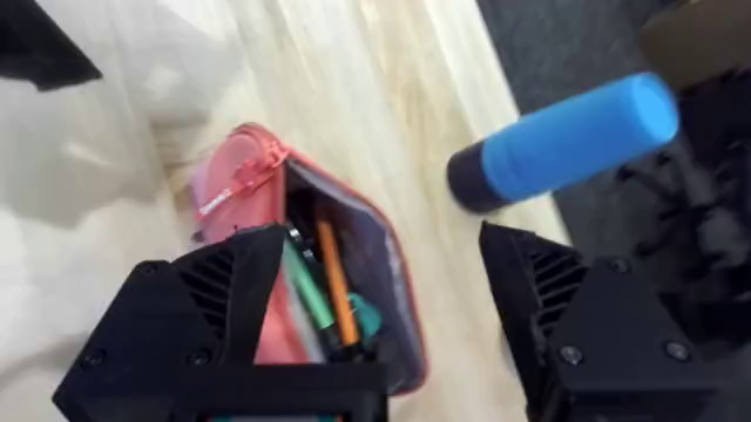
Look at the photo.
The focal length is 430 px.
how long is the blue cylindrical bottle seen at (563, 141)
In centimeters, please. 20.2 cm.
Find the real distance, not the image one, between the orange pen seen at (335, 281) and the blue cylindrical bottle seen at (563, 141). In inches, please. 8.2 in.
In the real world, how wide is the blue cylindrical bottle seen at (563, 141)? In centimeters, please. 6.7 cm.
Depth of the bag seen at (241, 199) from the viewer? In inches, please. 10.4 in.
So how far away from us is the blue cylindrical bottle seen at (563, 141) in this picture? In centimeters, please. 33.9 cm.
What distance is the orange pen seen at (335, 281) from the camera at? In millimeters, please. 317 mm.
